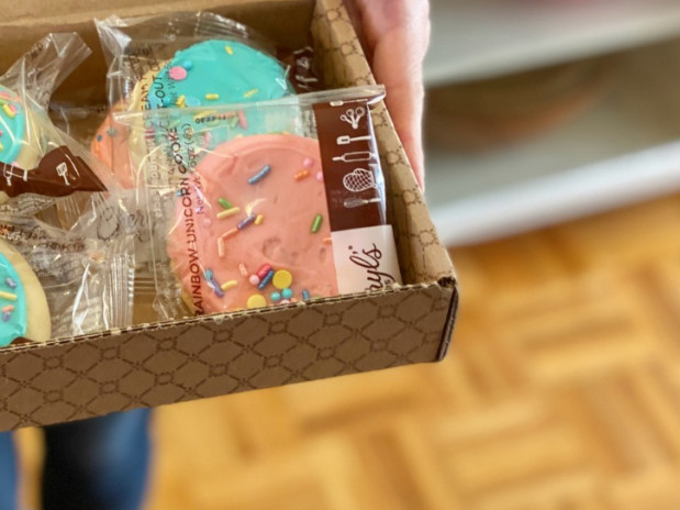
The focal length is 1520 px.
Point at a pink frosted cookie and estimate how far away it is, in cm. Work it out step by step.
Position in the image: (255, 226)
Edges: (219, 312), (290, 136)
Span in the image = sqrt((290 - 219)^2 + (312 - 136)^2) = 190 px
Actual span: about 6.9 cm
Depth = focal length * actual span / span in the image = 1520 * 6.9 / 190 = 55.2 cm
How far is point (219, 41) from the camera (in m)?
0.61
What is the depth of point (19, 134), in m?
0.59
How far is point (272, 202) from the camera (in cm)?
56.0
